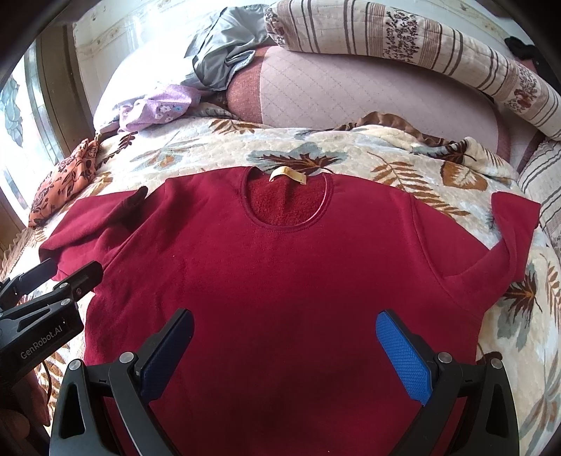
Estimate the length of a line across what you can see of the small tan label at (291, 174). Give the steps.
Physical size ~ 4.4 cm
Edges: (271, 173), (306, 176)
Size in pixels = sqrt((306 - 271)**2 + (176 - 173)**2) = 35 px
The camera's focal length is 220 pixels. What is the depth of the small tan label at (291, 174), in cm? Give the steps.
Depth = focal length * physical size / size in pixels = 220 * 4.4 / 35 = 27.7 cm
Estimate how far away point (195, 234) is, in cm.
21.3
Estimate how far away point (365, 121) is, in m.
0.368
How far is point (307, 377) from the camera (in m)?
0.130
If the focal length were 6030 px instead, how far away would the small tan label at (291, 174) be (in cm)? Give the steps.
Depth = focal length * physical size / size in pixels = 6030 * 4.4 / 35 = 758.1 cm
